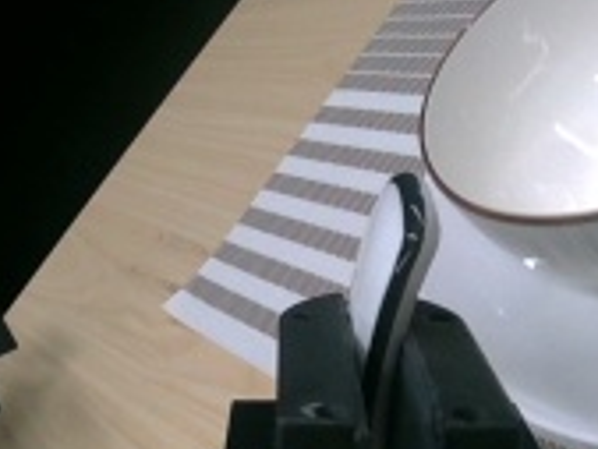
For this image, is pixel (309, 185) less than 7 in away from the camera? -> No.
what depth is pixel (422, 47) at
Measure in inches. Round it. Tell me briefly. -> That's 16 in.
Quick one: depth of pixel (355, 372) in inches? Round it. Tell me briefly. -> It's roughly 3 in from the lens.
